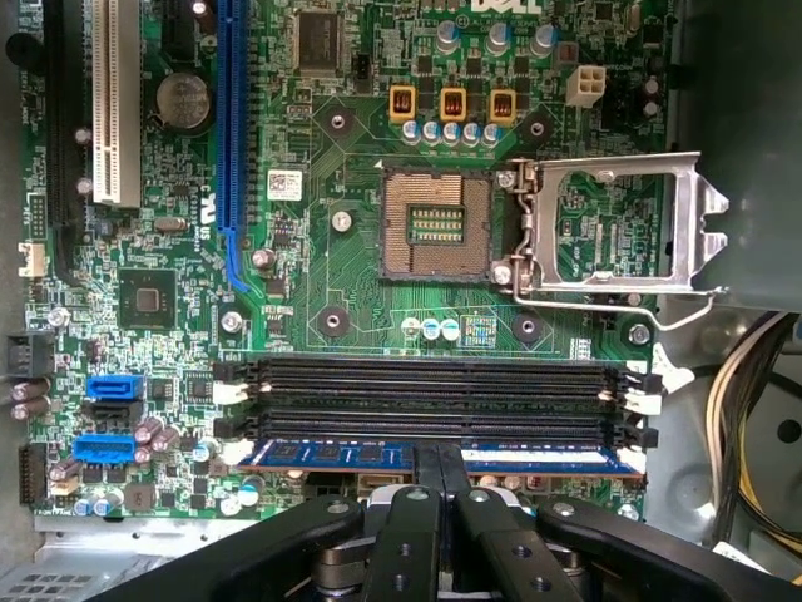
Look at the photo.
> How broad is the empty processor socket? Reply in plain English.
The true width of the empty processor socket is 4.0 cm.
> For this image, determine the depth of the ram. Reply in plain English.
The picture puts the ram at a depth of 17.6 cm.
